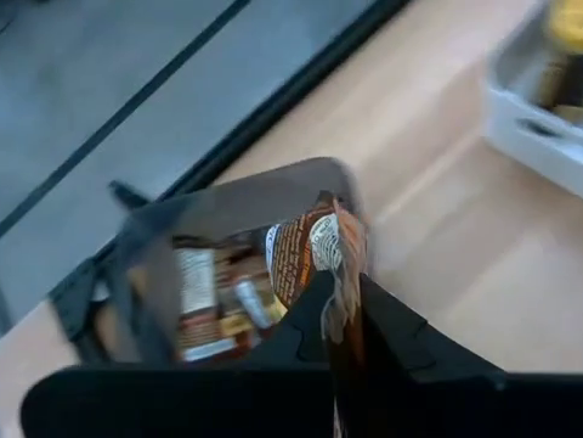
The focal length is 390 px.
Query: Could you tell me how far apart the crinkled packet @ column 326, row 251 and the dark bin @ column 146, row 245 really are? No need to be exact. Write numbers in words.
Result: two hundred ninety-nine millimetres
Query: Could you tell me how far apart the spot at column 139, row 118 and the spot at column 383, row 145 really are? No need to be exact. Write numbers in words.
Result: one thousand six hundred nineteen millimetres
Query: Could you tell me how far apart the spot at column 289, row 24 and the spot at column 113, row 324 really are? No need to be exact. Write numbers in words.
Result: one thousand five hundred eighty-three millimetres
Query: Could you tell me how far apart the spot at column 386, row 241 and the spot at column 58, row 99 really are? No need to be exact. Write numbers in words.
Result: two thousand one hundred forty-four millimetres
Query: Which one's nearer, the crinkled packet @ column 326, row 251 or the dark bin @ column 146, row 245?
Result: the crinkled packet
Query: Which is the more faraway one, the spot at column 62, row 248 or the spot at column 383, row 145?
Result: the spot at column 62, row 248
Query: Is the camera closer to the spot at column 113, row 324 than to the spot at column 58, row 99?
Result: yes
